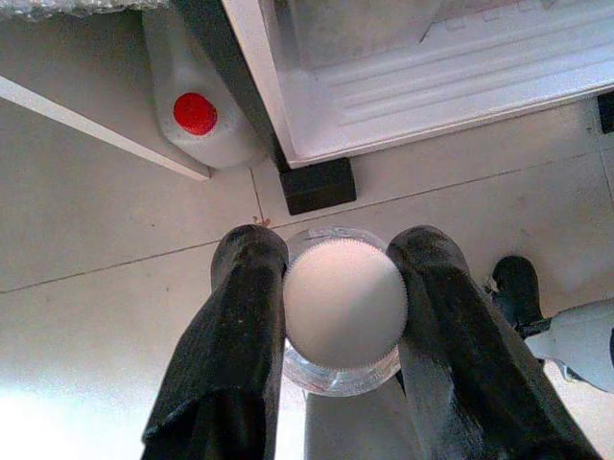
Prompt: If I'm looking through this camera, how far away is point [161, 256]? Reply in plain English.
Response: In camera coordinates, point [161, 256] has a depth of 65.0 centimetres.

Prompt: Depth comparison between the white lid at pixel [343, 304] and the tiled floor at pixel [115, 250]: which is farther? Reply in plain English.
Response: Of the pair the white lid at pixel [343, 304] and the tiled floor at pixel [115, 250], the one farther out is the tiled floor.

Prompt: Which is nearer to the camera, would you say: point [106, 429] or point [392, 82]? Reply in plain English.
Response: Of point [106, 429] and point [392, 82], the camera is closer to point [392, 82].

Prompt: How far back from the lens is point [122, 175]? Reply in plain English.
Response: As far as I can tell, point [122, 175] is 65.0 centimetres from the camera.

Prompt: Which would the camera see as farther away: point [158, 310] or point [478, 297]? Reply in plain English.
Response: Of point [158, 310] and point [478, 297], the one with the larger depth is point [158, 310].

Prompt: What is the distance between the camera and point [253, 196]? Reply in plain English.
Response: From the lens, point [253, 196] is about 64.1 centimetres away.

